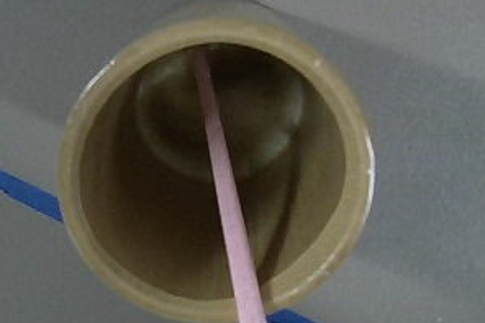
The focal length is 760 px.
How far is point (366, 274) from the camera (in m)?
0.332
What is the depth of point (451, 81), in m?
0.300
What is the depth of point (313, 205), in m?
0.227
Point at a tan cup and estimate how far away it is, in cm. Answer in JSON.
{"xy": [159, 153], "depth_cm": 31.4}
